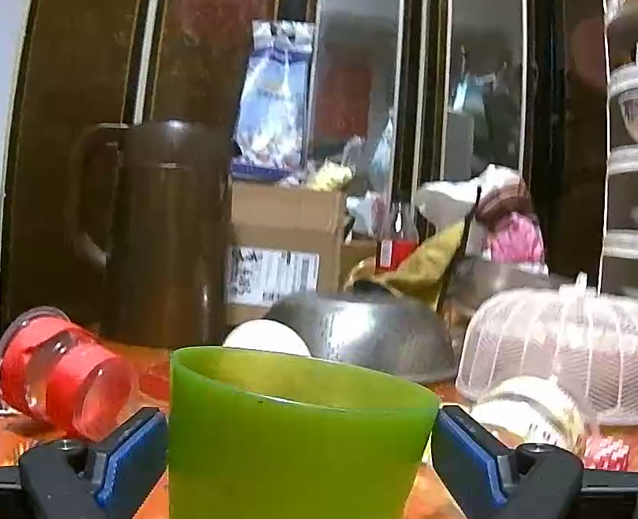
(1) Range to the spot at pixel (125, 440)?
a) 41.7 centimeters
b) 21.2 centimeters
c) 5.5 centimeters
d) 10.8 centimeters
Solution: d
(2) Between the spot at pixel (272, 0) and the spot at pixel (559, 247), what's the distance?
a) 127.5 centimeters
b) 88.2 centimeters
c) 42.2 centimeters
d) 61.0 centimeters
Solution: b
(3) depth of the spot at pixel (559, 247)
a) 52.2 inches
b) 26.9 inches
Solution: a
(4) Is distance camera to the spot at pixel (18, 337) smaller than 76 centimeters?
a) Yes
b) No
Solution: a
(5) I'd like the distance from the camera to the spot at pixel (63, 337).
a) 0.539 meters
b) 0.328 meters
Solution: b
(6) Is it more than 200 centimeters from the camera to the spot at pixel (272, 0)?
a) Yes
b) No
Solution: b
